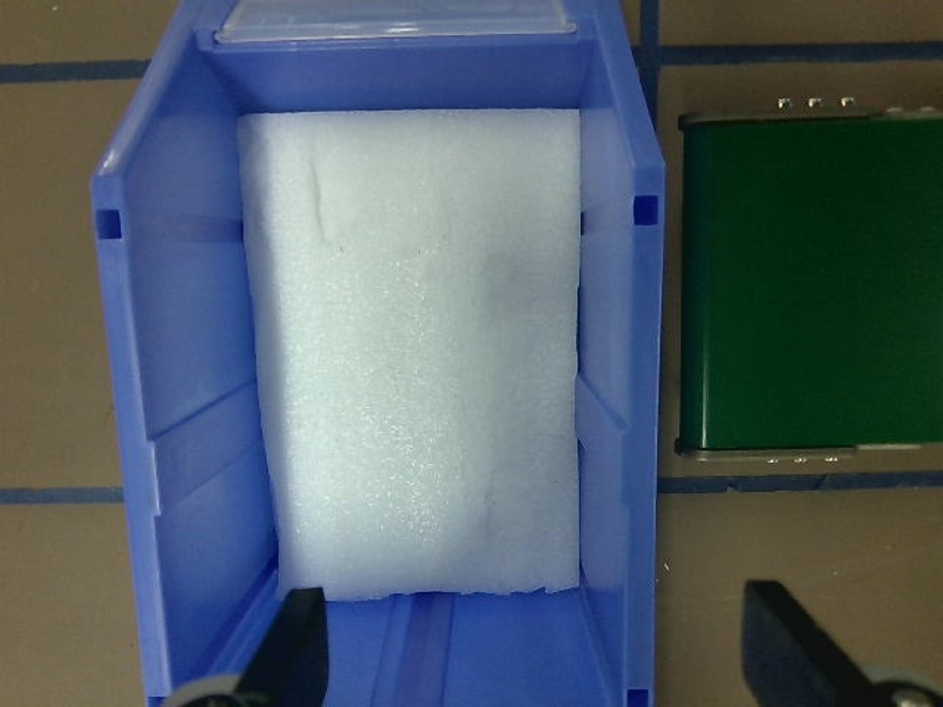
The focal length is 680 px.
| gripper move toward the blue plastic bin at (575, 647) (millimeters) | right by 35, down by 103, forward by 162 |
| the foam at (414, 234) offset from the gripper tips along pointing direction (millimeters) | 201 |
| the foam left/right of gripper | left |
